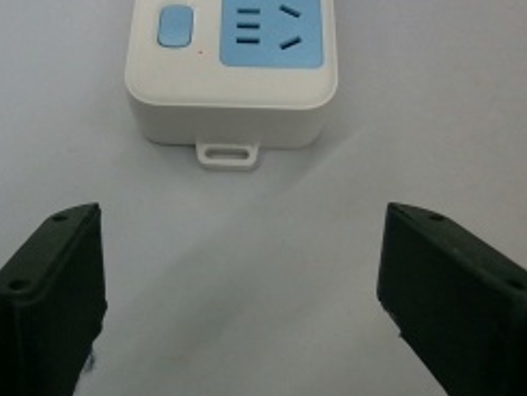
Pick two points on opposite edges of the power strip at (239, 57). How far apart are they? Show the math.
True size: about 7.1 cm
Endpoints: (127, 57), (336, 57)
Size in the image = 336 - 127 = 209 px
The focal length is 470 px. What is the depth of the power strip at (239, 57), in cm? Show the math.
Distance from the camera = focal length * true size / size in the image = 470 * 7.1 / 209 = 16.0 cm
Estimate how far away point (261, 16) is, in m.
0.16
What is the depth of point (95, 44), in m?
0.20
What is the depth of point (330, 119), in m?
0.18
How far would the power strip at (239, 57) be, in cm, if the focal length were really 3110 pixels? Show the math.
Distance from the camera = focal length * true size / size in the image = 3110 * 7.1 / 209 = 105.7 cm
